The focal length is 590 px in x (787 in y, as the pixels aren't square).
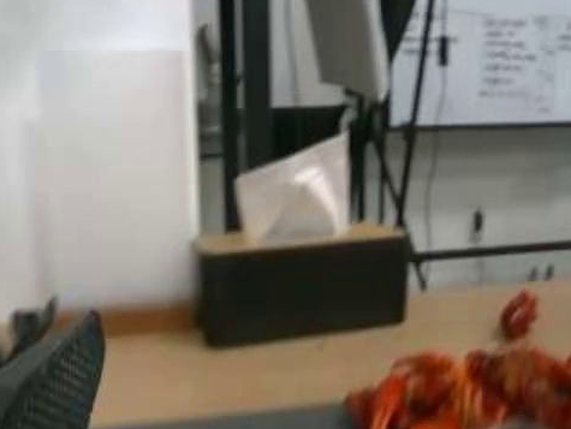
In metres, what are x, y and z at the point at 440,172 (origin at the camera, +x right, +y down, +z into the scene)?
(0.743, -0.149, 2.823)

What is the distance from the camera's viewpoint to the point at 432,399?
42.5 centimetres

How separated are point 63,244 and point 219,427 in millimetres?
275

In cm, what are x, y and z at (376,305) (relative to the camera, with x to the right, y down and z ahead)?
(9.9, 7.5, 63.3)

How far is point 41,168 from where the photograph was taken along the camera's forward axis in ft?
2.180

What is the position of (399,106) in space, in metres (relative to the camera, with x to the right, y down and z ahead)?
(0.489, -0.346, 2.539)

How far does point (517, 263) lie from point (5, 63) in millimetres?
2775

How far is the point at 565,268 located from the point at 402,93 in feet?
4.027

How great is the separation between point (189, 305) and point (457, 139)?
2.364m

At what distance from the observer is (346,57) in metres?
1.352

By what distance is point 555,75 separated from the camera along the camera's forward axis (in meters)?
2.655

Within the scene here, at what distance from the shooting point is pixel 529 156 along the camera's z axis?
2.902m

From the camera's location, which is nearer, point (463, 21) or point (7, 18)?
point (7, 18)

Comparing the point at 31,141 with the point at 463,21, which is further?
the point at 463,21

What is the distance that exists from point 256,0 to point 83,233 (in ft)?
1.151

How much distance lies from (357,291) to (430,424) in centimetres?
23.4

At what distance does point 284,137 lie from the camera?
243.8 cm

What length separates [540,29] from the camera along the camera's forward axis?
8.551 ft

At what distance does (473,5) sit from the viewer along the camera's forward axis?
253.8 centimetres

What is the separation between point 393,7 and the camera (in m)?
1.296

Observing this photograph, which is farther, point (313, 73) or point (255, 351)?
point (313, 73)
